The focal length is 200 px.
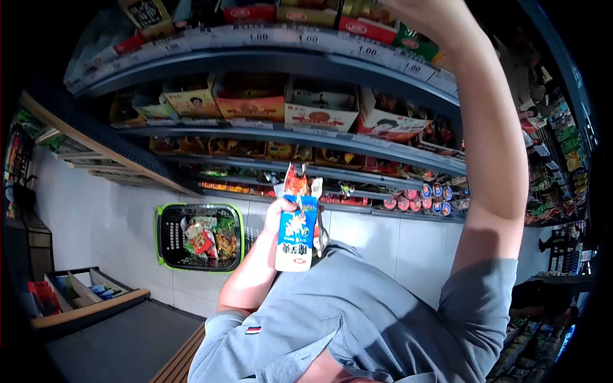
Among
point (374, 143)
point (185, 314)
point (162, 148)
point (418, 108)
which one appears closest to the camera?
point (418, 108)

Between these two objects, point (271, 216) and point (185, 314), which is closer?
point (271, 216)

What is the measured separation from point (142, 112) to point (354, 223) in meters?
1.39

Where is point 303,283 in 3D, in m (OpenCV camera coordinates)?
(0.001, 0.171, 0.352)

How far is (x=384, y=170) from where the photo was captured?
65.5 cm

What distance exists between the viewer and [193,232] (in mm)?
1083

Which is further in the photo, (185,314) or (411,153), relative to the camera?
(185,314)

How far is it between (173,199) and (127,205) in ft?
1.44

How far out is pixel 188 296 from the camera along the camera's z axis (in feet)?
3.83

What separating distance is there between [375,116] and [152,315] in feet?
5.98

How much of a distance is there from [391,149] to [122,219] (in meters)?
1.87

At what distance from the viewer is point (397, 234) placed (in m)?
1.39

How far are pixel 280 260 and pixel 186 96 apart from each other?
0.41 metres

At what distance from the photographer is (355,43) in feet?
0.61

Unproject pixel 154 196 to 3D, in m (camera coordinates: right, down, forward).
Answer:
(-1.120, 0.010, 1.177)

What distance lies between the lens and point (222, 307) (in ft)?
1.17

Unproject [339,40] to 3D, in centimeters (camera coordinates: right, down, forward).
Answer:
(4.5, -19.4, 18.7)

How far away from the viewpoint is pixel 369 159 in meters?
0.66

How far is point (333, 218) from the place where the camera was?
1374 mm

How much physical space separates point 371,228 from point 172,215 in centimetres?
135.9

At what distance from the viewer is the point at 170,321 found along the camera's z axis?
1.05 metres

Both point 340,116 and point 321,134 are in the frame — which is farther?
point 321,134

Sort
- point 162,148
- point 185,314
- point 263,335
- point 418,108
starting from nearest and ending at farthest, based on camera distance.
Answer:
point 263,335
point 418,108
point 162,148
point 185,314
